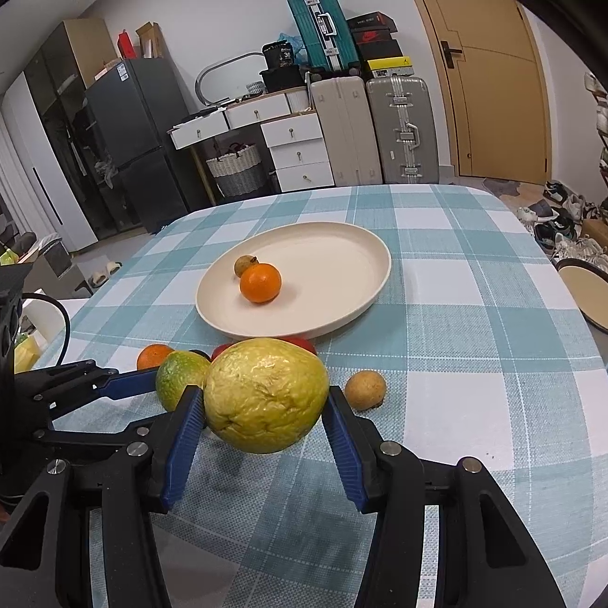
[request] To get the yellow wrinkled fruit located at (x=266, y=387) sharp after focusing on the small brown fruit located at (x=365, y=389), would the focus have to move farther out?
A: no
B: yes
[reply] A: no
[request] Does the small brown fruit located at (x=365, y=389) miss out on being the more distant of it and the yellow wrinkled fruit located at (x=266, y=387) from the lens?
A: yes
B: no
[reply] B: no
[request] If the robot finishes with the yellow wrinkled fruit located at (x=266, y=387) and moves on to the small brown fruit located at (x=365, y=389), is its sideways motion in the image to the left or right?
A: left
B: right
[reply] B: right
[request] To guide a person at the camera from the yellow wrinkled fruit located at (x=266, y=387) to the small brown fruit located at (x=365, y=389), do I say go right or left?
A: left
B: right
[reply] B: right
